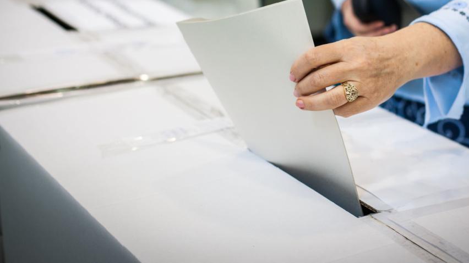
closer to viewer the white ballot paper @ (270, 98) vs the black bag @ (376, 3): The white ballot paper
pixel (263, 184)-pixel (24, 72) closer to camera: Pixel (263, 184)
distance from the white ballot paper @ (270, 98) to the black bag @ (376, 3): 0.43 meters
dist pixel (263, 184) to pixel (258, 59): 0.16 meters
distance from camera to pixel (225, 87): 1.32 meters
pixel (258, 59) depth estimate: 1.25 meters
straight-line distance pixel (24, 72) to pixel (225, 87): 0.49 meters
